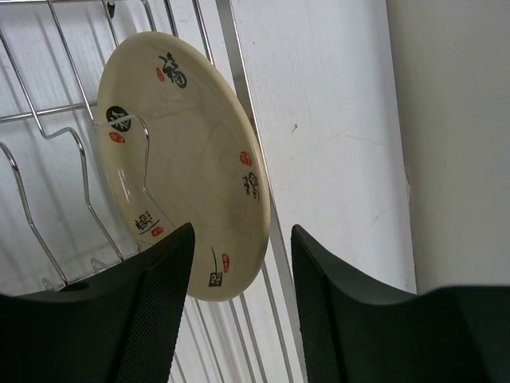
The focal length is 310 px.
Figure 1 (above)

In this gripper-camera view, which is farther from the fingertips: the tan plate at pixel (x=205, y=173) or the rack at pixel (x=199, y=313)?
rack

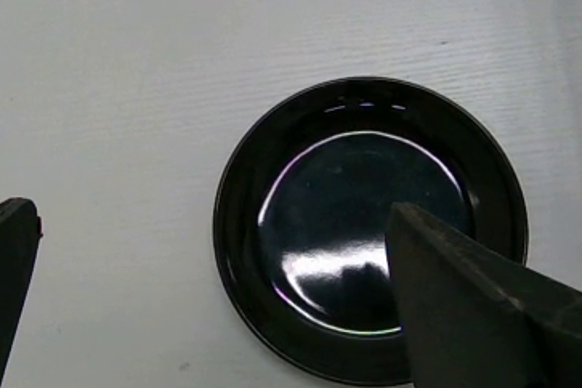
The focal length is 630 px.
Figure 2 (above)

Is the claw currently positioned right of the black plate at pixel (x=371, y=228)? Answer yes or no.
no

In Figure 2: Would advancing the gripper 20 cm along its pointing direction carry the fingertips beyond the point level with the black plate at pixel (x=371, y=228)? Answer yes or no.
yes

